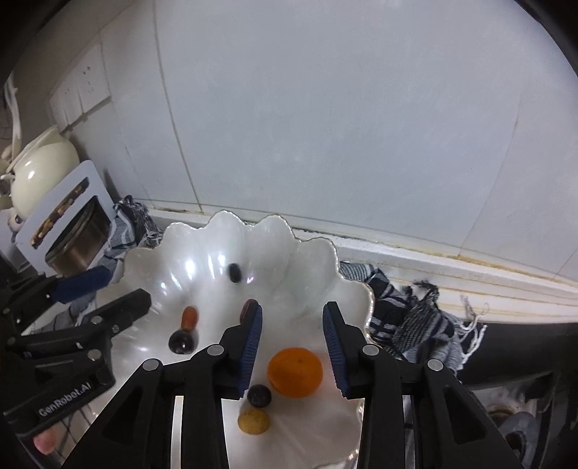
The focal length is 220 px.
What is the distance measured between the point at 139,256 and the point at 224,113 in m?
0.180

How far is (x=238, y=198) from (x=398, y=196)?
6.93 inches

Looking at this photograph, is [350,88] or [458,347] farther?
[458,347]

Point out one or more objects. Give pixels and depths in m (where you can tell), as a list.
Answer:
- striped cloth (415, 325): 0.182 m
- white scalloped bowl (318, 259): 0.216 m
- yellow berry (254, 422): 0.138 m
- blurred berry (235, 272): 0.247 m
- cream teapot (40, 176)
- dark berry (259, 395): 0.161 m

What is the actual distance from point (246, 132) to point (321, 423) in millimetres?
262

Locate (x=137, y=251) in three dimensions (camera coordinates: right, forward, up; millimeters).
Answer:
(-179, 211, -4)

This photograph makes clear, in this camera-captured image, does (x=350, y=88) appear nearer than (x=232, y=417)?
Yes

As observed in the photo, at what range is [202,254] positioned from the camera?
24.2 centimetres

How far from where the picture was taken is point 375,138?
15.9 cm

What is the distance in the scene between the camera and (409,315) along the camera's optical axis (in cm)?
19.5

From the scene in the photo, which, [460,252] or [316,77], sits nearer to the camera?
[316,77]

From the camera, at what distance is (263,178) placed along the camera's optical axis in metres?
0.221

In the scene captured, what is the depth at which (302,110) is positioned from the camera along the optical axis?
0.158 meters

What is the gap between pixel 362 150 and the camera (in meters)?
0.171

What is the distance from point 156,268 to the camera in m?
0.222

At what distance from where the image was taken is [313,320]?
213 millimetres

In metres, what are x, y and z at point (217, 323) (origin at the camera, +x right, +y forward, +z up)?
(-0.080, 0.220, -0.081)

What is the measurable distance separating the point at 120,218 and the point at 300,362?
1.122ft
